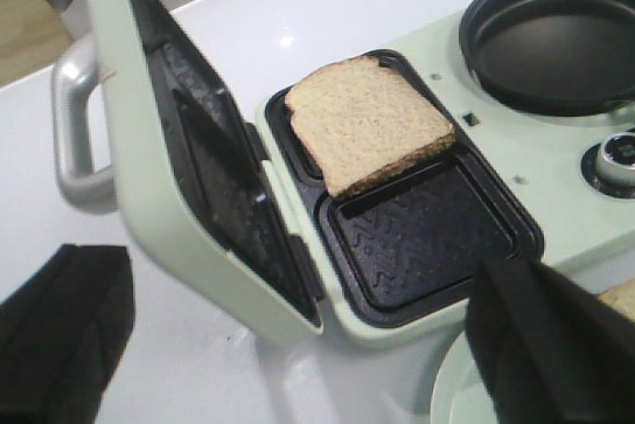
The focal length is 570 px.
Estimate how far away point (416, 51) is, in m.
0.510
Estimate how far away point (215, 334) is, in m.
0.458
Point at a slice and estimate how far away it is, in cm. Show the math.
Position in the image: (363, 123)
Edge pixels: (307, 148), (417, 91)
Apparent span = sqrt((417 - 307)**2 + (148 - 91)**2) = 124 px
Real span ~ 10.0 cm
Depth = focal length * real span / apparent span = 570 * 10.0 / 124 = 46.0 cm
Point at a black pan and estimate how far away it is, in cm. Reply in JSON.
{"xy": [566, 39], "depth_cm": 47.9}
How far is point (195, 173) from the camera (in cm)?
27.5
